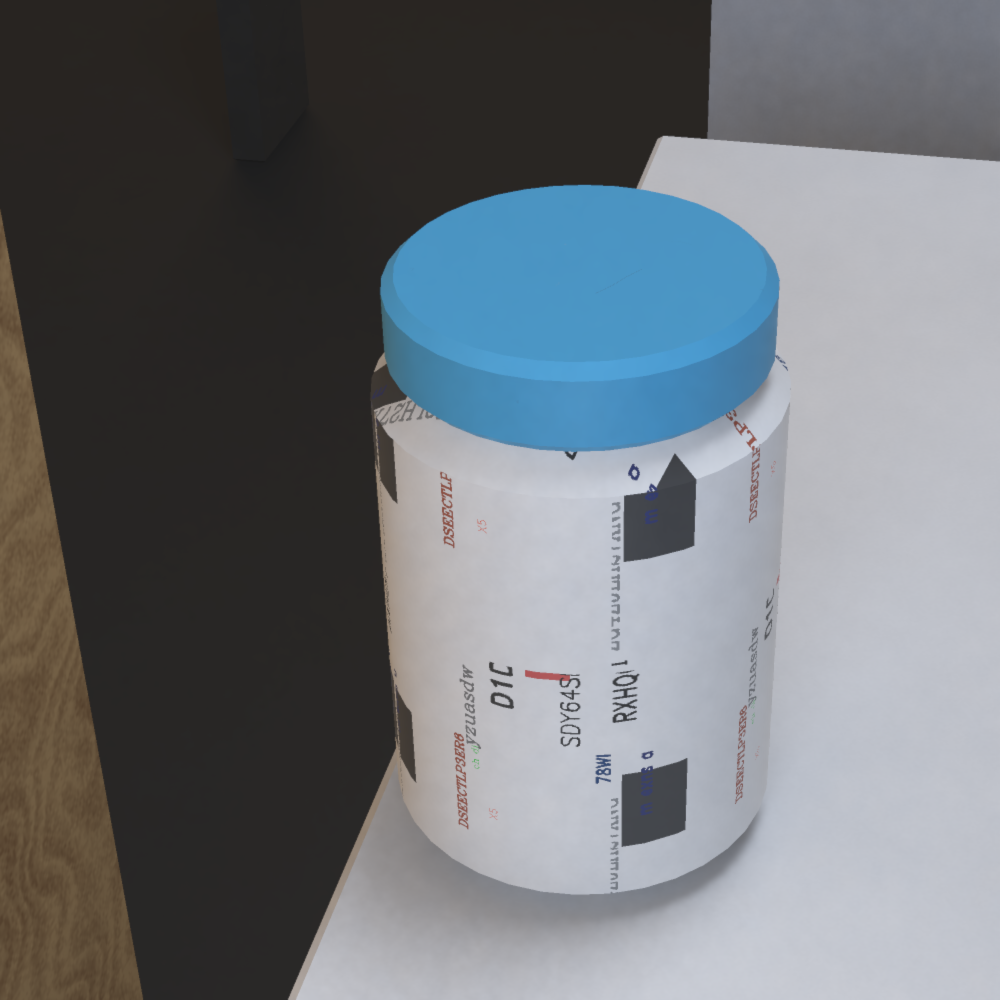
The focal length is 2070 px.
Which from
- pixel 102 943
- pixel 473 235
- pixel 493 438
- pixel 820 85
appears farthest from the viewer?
pixel 102 943

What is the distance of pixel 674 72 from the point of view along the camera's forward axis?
8.931ft

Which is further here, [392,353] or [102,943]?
[102,943]

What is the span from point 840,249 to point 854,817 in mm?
216

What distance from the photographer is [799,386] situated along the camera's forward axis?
0.485 m

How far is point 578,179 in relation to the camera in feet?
8.087

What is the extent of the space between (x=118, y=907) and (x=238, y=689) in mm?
835

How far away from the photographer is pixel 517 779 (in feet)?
1.087

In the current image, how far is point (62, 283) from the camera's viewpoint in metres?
2.285

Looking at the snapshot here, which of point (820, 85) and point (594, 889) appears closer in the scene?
point (594, 889)

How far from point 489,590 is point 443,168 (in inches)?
87.72

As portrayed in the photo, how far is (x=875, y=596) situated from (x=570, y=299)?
0.455 feet

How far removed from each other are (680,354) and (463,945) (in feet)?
0.364

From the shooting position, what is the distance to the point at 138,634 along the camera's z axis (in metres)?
1.760

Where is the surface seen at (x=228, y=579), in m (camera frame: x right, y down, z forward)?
(-0.239, 0.070, 1.821)

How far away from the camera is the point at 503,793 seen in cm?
33.4

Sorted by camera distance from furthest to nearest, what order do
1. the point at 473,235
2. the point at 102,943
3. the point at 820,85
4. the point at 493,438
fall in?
the point at 102,943, the point at 820,85, the point at 473,235, the point at 493,438

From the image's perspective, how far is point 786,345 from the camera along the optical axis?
501 mm

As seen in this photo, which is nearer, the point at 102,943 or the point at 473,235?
the point at 473,235

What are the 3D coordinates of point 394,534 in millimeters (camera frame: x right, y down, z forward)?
(-17, 5, 324)

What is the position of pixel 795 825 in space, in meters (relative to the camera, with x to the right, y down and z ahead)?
(0.052, 0.057, 0.364)

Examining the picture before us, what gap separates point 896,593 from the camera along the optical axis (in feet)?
1.373

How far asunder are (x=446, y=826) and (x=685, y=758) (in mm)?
44
